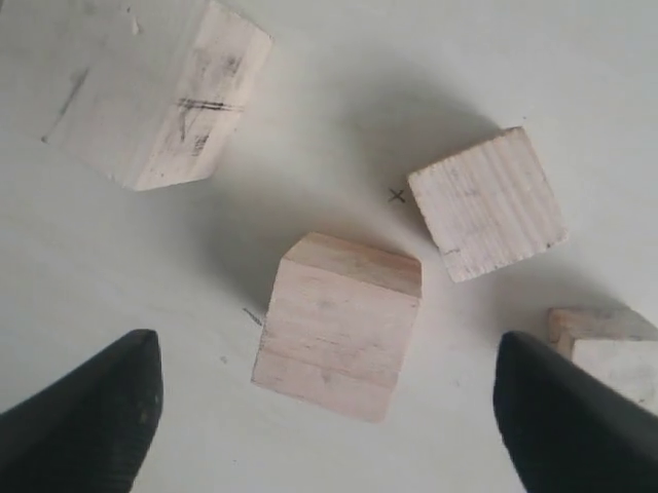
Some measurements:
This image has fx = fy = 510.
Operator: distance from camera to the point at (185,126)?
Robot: 21.4 cm.
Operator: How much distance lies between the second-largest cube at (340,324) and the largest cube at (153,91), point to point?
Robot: 11.7 cm.
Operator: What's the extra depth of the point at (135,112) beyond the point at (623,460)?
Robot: 12.3 cm.
